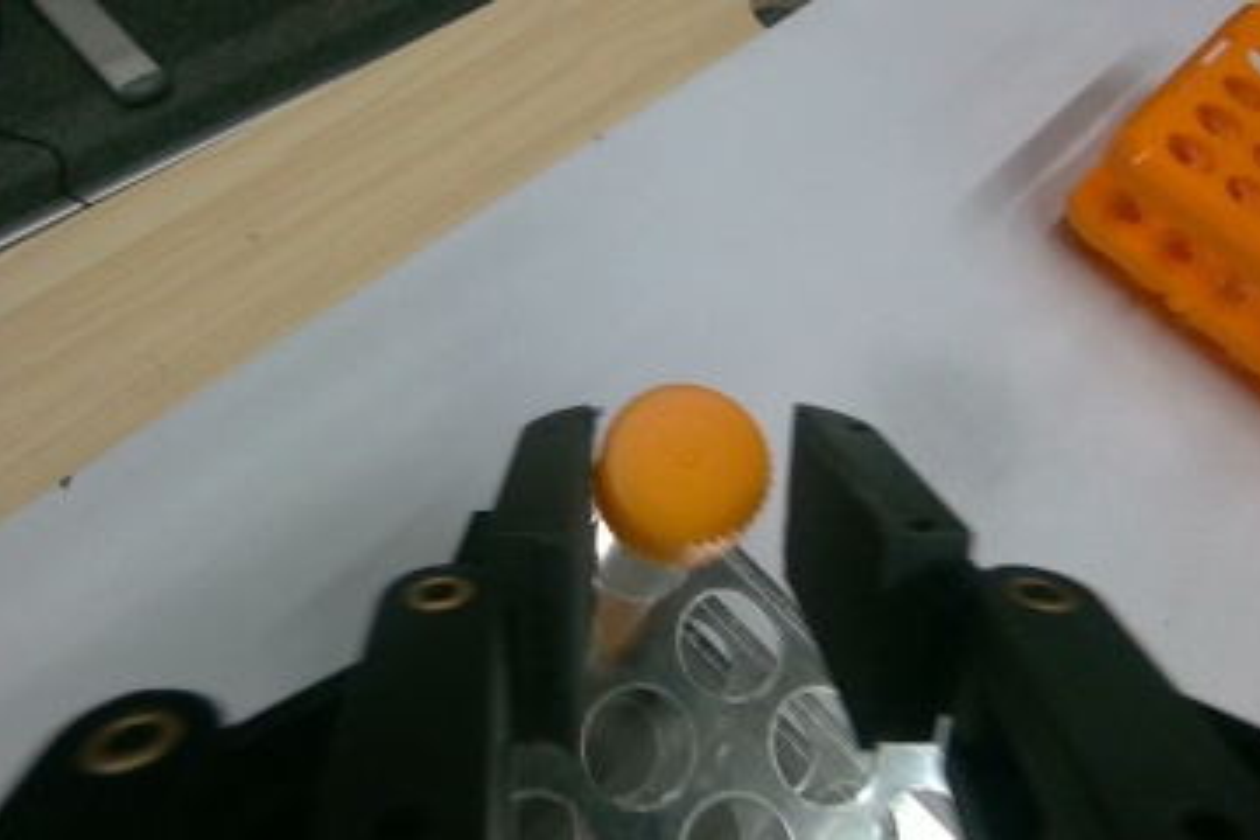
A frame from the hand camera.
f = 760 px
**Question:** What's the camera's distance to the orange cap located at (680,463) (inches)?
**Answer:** 3 in.

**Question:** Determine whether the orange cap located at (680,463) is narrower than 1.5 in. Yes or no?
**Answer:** Yes.

